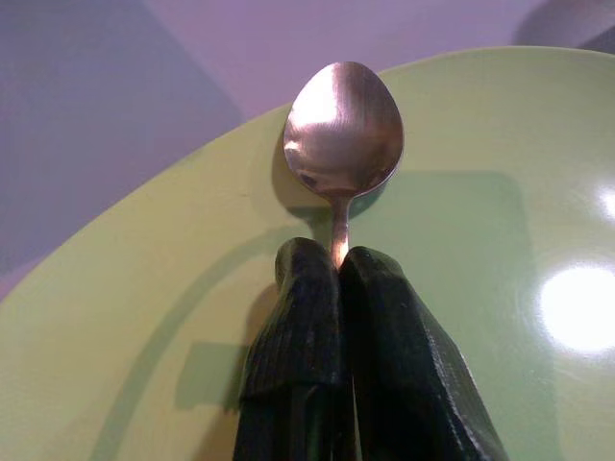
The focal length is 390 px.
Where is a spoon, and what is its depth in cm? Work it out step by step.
Position in the image: (344, 129)
Edges: (284, 129), (381, 184)
Size in the image = sqrt((381 - 284)^2 + (184 - 129)^2) = 112 px
Actual size ≈ 3.6 cm
Distance from the camera = focal length * actual size / size in the image = 390 * 3.6 / 112 = 12.5 cm
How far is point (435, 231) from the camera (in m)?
0.113
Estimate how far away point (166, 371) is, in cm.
10.0
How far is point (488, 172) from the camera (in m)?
0.118
